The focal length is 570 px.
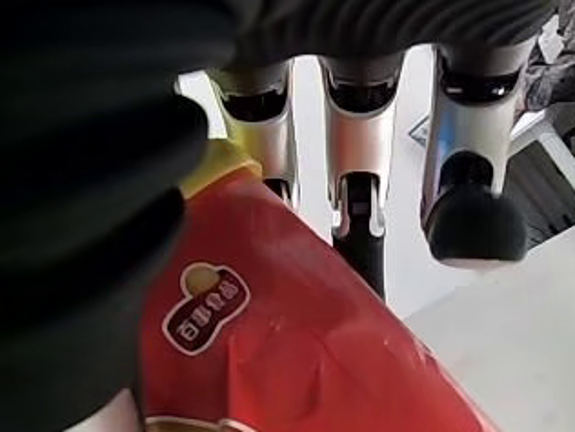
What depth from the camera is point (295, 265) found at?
13.8 cm

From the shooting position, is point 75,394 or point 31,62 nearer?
point 31,62

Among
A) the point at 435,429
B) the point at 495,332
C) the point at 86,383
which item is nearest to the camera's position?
the point at 86,383

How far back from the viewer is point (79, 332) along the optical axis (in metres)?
0.08

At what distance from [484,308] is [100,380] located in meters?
0.53

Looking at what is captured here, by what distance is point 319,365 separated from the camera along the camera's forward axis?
129 millimetres

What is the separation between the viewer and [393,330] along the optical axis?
0.14 meters

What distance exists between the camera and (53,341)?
0.267ft

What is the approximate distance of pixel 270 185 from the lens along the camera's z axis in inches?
6.06

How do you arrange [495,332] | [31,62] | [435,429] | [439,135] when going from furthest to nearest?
[495,332] > [439,135] > [435,429] > [31,62]

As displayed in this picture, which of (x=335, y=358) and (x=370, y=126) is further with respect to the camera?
(x=370, y=126)

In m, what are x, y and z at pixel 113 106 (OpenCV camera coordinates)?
(-0.019, -0.012, 0.066)

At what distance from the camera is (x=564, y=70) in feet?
5.42

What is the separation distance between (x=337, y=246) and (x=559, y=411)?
0.25 m

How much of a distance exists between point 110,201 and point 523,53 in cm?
11.8

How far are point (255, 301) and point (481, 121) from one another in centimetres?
7.8

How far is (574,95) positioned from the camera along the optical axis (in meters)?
1.68

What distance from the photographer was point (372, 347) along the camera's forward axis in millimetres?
131

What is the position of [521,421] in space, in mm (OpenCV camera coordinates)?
(155, 137, 364)

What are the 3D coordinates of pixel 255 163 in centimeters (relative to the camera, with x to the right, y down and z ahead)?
(-0.8, -1.2, 13.8)

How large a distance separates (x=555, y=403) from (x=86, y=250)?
359 millimetres

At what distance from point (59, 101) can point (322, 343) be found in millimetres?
87

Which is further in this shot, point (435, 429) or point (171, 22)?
point (435, 429)
